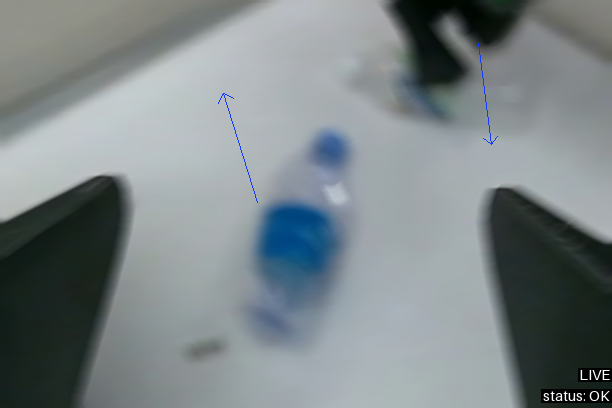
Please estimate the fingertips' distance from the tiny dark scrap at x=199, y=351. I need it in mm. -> Estimated at 429 mm.
